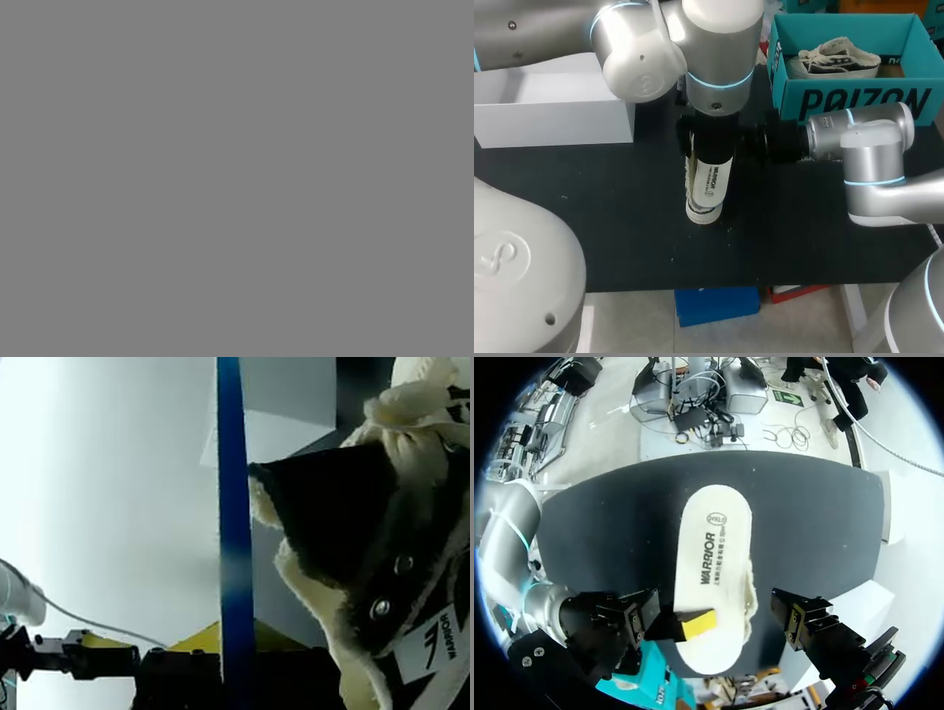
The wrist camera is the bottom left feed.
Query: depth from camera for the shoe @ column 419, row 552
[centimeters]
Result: 9.4
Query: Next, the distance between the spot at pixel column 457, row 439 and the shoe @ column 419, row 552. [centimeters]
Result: 4.8
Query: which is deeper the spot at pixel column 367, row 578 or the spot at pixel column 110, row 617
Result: spot at pixel column 110, row 617
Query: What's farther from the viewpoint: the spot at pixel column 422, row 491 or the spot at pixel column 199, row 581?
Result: spot at pixel column 199, row 581
